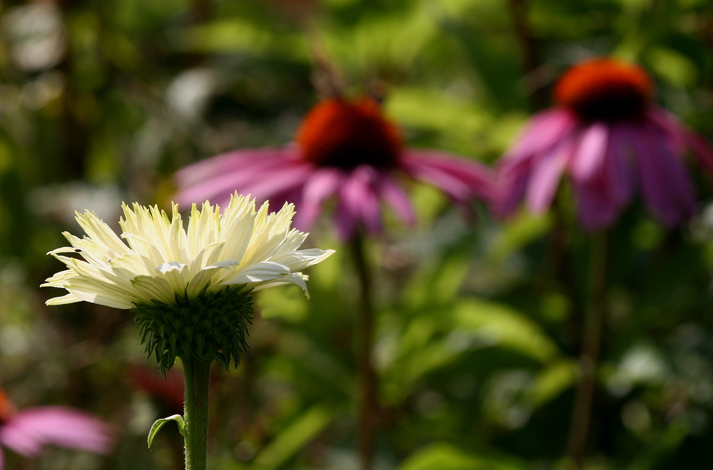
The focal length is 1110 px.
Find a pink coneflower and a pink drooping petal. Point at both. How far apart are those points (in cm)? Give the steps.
Pink coneflower: at (336, 170), depth ≈ 32.9 cm
Pink drooping petal: at (234, 173), depth ≈ 32.7 cm
Difference across the image ≈ 3.0 cm
Depth difference = 32.9 − 32.7 = 0.2 cm
Total distance = √(difference across the image² + depth difference²) = √(3.0² + 0.2²) = 3.0 cm
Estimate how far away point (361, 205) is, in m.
0.297
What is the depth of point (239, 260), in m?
0.173
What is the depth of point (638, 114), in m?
0.348
